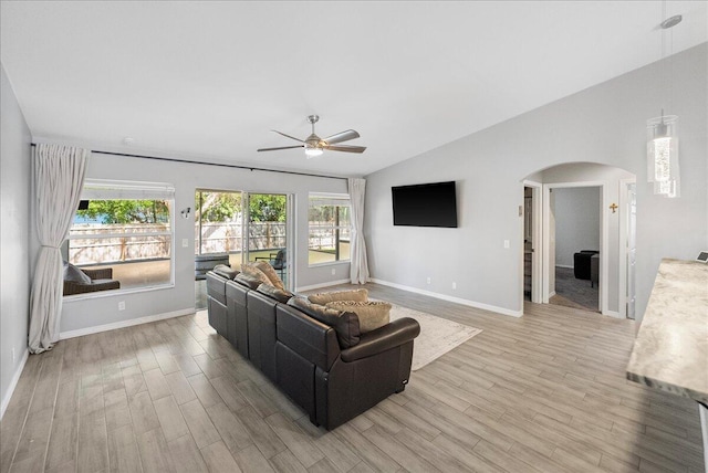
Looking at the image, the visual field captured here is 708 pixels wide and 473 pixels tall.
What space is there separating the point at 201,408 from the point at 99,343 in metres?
2.38

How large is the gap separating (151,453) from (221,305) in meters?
1.88

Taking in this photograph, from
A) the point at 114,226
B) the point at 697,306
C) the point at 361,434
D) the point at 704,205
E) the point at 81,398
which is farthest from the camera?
the point at 114,226

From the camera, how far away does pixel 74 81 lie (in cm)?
276

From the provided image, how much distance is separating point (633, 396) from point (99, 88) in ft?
18.7

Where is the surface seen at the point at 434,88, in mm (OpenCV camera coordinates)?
(948, -1746, 3641)

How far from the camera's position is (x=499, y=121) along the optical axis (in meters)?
4.94

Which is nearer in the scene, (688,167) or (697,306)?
(697,306)

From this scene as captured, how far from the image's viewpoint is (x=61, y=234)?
12.8 feet

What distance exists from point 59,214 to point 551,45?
593cm

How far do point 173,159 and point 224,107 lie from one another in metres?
1.89

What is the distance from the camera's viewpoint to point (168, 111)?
3.49 metres

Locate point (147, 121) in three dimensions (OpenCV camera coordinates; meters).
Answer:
(-2.47, -1.38, 3.69)

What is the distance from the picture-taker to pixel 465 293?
18.5 feet

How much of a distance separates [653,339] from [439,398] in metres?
1.94

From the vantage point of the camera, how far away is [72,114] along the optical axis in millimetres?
3361

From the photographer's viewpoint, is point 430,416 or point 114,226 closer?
point 430,416

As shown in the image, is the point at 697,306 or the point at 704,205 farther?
the point at 704,205

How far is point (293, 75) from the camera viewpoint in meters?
3.04

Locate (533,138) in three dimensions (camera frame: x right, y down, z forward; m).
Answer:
(2.71, -1.48, 4.65)

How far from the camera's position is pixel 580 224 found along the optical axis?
28.6 ft

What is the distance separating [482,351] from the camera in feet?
12.1

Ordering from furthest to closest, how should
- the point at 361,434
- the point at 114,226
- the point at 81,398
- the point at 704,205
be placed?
the point at 114,226 → the point at 704,205 → the point at 81,398 → the point at 361,434
